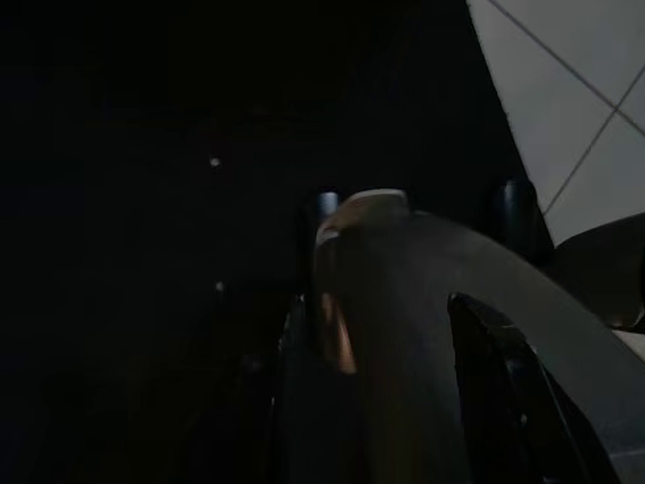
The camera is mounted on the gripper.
Prompt: Can you see whether point (541, 408) or point (587, 214) is farther from the camera?
Response: point (587, 214)

Prompt: Distance of point (598, 169) from the lens? No need to be exact. Spell it out.
Response: sixty-eight centimetres

Prompt: Does point (621, 301) sit beyond the 70 centimetres mark from the camera?
Response: no

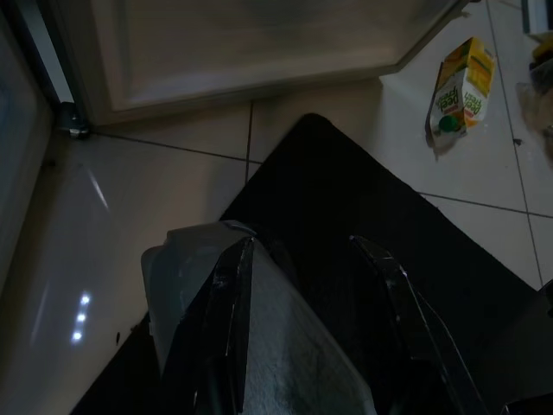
Prompt: Can you see whether point (179, 177) or point (352, 396) is farther from the camera?
Response: point (179, 177)

Prompt: Distance of point (51, 401) from the lens? No need to be exact. Spell it out.
Response: thirty-five centimetres

Prompt: Does point (447, 168) sit beyond the 100 centimetres mark from the camera?
Response: no

